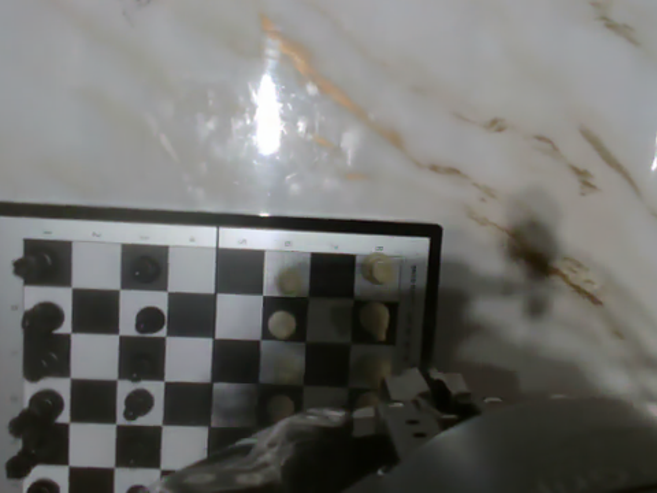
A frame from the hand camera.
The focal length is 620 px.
Let me know whether the point at (x=434, y=347) is farther from the camera than 20 cm. Write 1 for yes and 0 for no.
=> 1
How far is the board at (x=211, y=341) from where the picture was taken? Reply in plain English.
=> Maybe 30.2 cm.
i need the depth for the point at (x=404, y=82)
Reply in plain English.
=> Approximately 31.0 cm.
